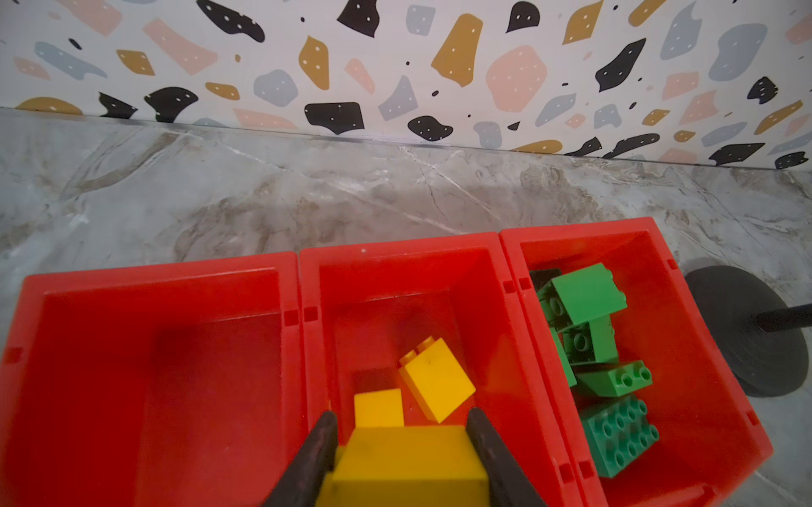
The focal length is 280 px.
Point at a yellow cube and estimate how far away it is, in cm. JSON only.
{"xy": [415, 465], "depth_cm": 7.2}
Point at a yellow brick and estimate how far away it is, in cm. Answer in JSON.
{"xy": [438, 382], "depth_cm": 18.4}
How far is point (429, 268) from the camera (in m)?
0.190
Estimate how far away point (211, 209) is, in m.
0.238
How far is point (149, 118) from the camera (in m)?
0.278
